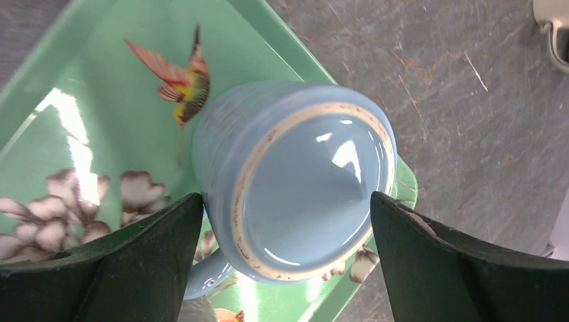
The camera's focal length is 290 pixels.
[request] If the handle at (550, 27) started tipping sideways toward the glossy light-blue ceramic mug at (293, 147), which side of the handle at (550, 27), right or left as the camera sees it, would need a brace?
[reply] left
[request] To tow the handle at (550, 27) over to the glossy light-blue ceramic mug at (293, 147), which way should the robot drag it, right or left?
[reply] left
[request] Is it false that the glossy light-blue ceramic mug at (293, 147) is closer to the camera than the handle at (550, 27)?
[reply] no
